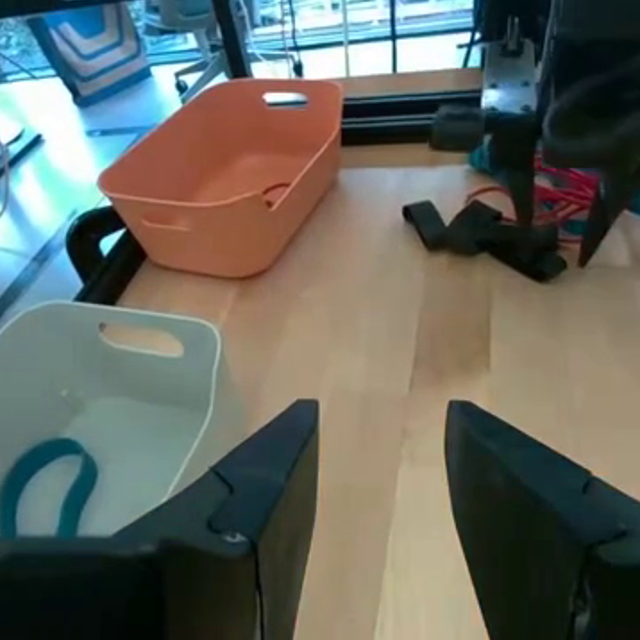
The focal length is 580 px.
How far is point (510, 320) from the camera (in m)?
0.37
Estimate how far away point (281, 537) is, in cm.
7.0
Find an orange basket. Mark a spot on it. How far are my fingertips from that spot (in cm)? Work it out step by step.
Where the fingertips would meet: pixel (386, 425), depth: about 11.0 cm
Orange basket: pixel (222, 181), depth: about 55.9 cm
Ahead = object depth - fingertip depth = 55.9 - 11.0 = 44.9 cm
Right of the fingertips: about -11.6 cm
Down from the fingertips: about -15.7 cm
Total distance = sqrt(ahead^2 + right^2 + down^2) = sqrt(44.9^2 + (-11.6)^2 + (-15.7)^2) = 49.0 cm
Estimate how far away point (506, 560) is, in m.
0.08
